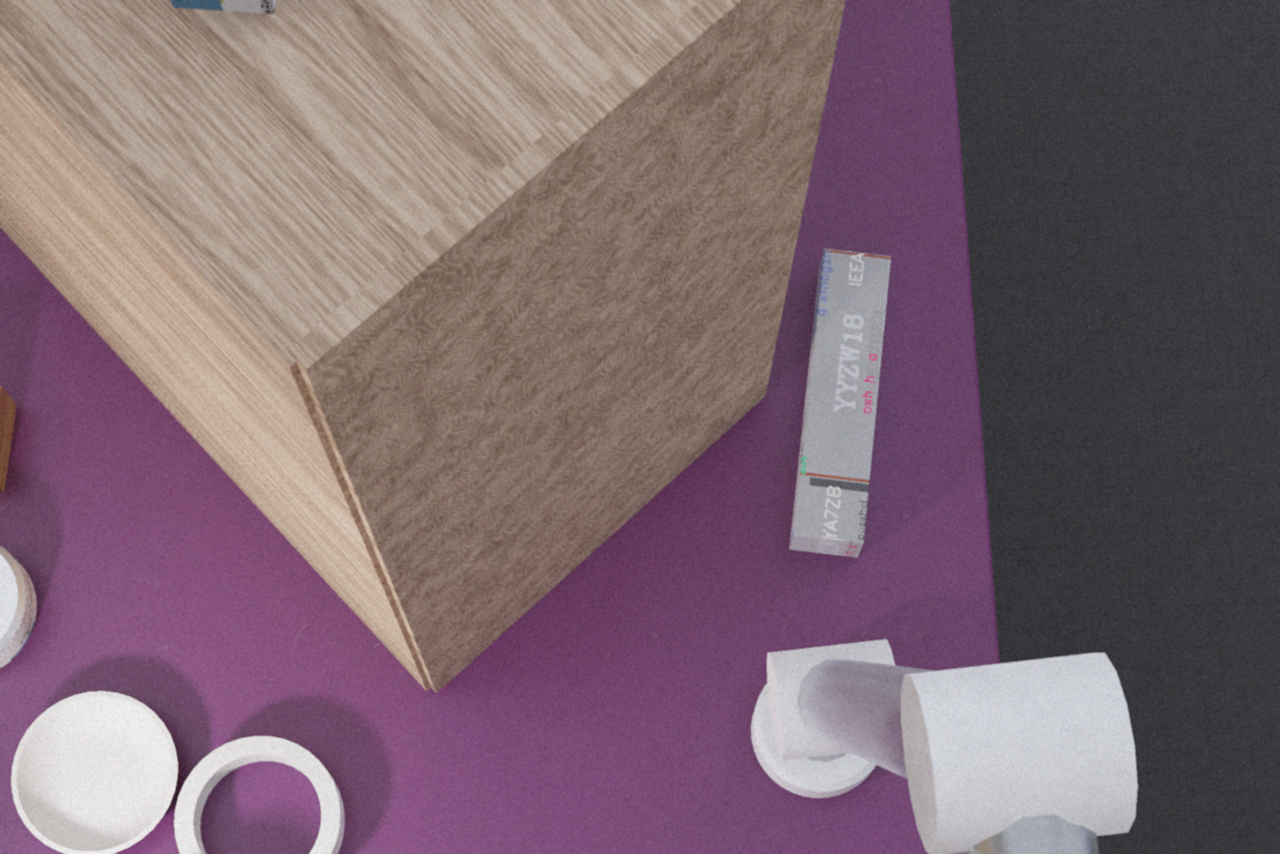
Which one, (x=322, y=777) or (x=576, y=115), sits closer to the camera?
(x=576, y=115)

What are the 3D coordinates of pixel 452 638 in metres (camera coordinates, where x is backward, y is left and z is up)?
(-1.305, 0.108, -0.122)

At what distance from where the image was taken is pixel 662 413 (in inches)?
49.92

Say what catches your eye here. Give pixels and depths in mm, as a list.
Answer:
- box (840, 404): 1406 mm

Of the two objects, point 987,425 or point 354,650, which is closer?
point 354,650

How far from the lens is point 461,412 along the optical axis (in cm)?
98.0

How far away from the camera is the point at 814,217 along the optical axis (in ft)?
4.87

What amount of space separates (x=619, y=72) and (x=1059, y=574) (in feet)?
4.99

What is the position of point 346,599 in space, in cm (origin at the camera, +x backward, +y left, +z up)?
(-137.8, 17.9, -10.5)

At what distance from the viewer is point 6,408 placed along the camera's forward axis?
141.8 cm

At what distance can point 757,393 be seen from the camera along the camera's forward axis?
1422 mm

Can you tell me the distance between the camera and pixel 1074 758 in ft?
2.42

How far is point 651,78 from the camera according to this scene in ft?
2.75

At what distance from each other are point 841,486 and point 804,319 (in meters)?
0.13

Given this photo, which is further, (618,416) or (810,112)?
(618,416)

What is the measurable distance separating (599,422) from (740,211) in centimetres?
16.1

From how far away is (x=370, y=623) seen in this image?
136.1 centimetres

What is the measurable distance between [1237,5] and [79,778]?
1.62 m
